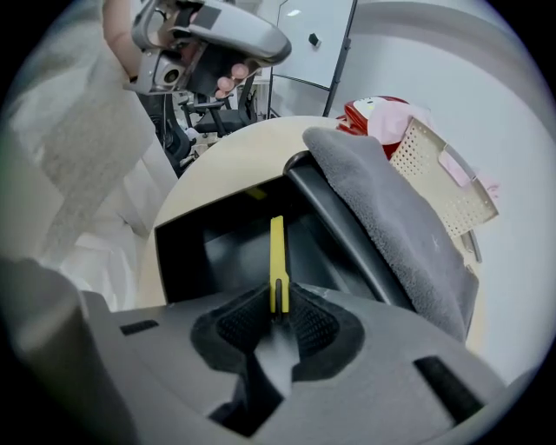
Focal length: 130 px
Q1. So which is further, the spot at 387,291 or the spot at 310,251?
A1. spot at 310,251

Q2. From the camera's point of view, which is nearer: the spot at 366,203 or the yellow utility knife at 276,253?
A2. spot at 366,203

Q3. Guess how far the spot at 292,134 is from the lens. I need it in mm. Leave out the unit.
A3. 293

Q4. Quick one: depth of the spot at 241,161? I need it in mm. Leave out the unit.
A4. 218

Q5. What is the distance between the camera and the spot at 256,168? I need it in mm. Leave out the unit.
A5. 210

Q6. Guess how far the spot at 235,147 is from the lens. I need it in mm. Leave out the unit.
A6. 241

